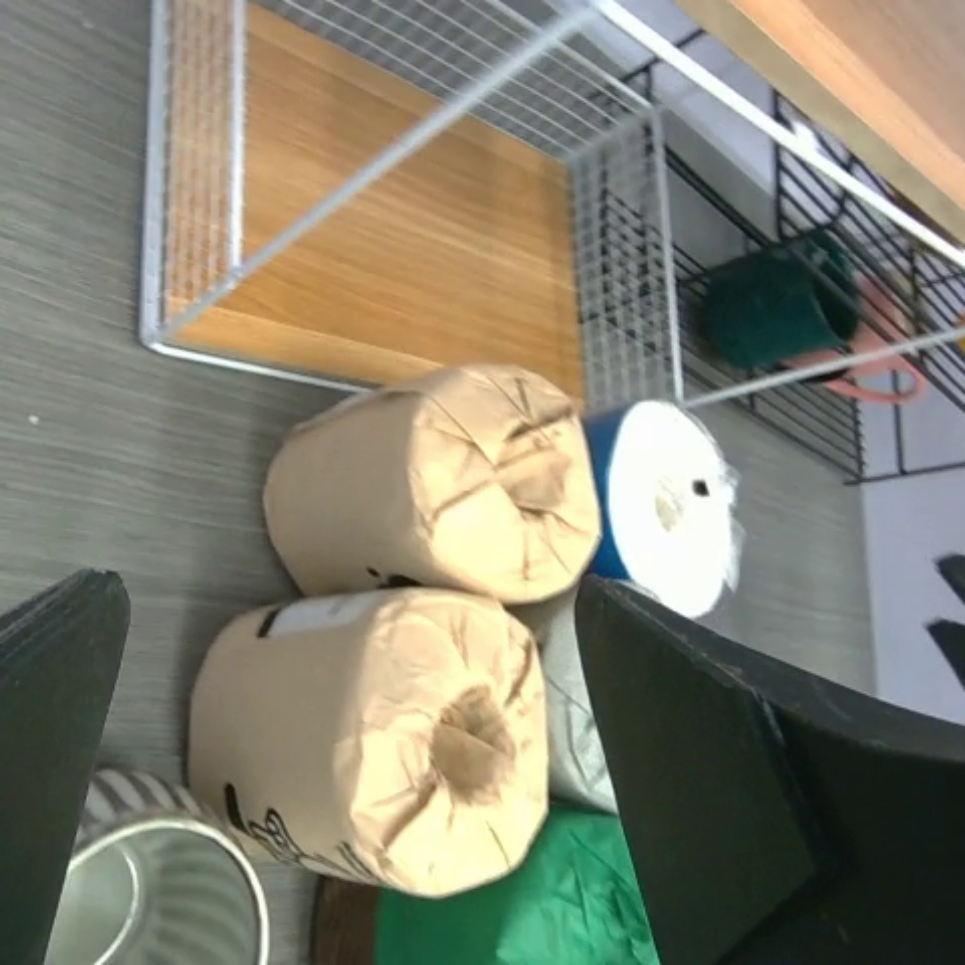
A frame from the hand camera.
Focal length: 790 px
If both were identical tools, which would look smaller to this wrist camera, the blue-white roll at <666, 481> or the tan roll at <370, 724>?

the blue-white roll

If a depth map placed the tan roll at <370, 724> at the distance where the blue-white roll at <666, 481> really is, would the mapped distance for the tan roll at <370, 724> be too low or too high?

too high

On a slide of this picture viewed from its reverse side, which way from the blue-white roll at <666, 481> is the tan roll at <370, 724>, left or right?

right

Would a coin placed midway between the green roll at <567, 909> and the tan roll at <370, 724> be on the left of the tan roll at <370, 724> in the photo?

no

